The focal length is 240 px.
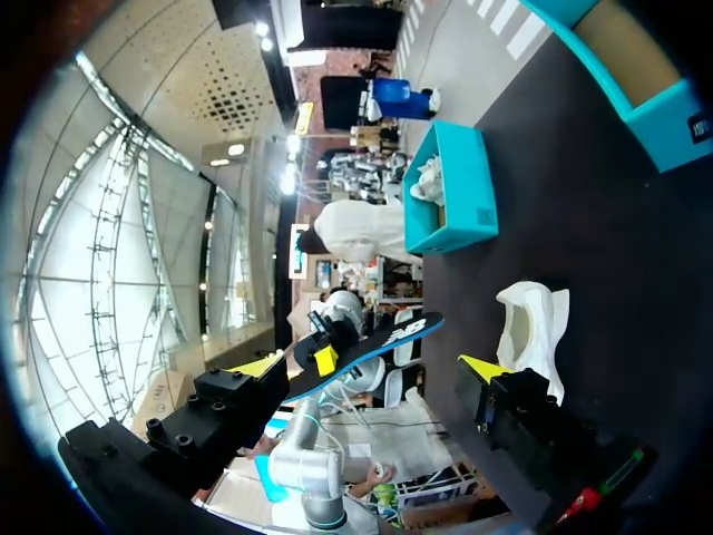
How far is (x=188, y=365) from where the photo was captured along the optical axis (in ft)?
12.93

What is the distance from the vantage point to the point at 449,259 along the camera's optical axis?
0.77m

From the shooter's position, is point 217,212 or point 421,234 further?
point 217,212

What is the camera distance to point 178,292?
4.00 meters

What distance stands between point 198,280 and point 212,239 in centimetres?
116.7

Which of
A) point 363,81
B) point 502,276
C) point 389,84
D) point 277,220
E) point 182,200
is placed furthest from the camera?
point 277,220

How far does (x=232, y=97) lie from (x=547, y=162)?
7484 millimetres

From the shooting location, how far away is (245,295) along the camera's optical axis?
647.2cm

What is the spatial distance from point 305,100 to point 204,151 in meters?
3.30

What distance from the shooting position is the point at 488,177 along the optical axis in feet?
1.62

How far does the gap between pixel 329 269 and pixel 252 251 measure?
2.52 m

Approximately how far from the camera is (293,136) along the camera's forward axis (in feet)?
18.44

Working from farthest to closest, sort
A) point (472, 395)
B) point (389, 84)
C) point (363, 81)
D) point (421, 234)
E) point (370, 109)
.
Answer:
1. point (363, 81)
2. point (370, 109)
3. point (389, 84)
4. point (421, 234)
5. point (472, 395)

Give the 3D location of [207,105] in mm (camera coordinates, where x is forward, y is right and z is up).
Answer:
(4017, -4596, 4718)

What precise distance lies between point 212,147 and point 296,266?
4671mm

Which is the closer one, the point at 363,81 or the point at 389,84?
the point at 389,84

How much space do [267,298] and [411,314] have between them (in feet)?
22.10

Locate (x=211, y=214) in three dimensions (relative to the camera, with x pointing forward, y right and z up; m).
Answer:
(5.084, -4.329, 1.602)

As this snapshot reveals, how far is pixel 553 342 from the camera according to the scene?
0.28 meters

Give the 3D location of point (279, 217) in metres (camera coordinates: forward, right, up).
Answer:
(6.691, -2.869, 1.733)

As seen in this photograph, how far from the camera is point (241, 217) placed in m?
5.99

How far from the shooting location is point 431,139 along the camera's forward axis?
570mm

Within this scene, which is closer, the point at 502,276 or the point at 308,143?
the point at 502,276
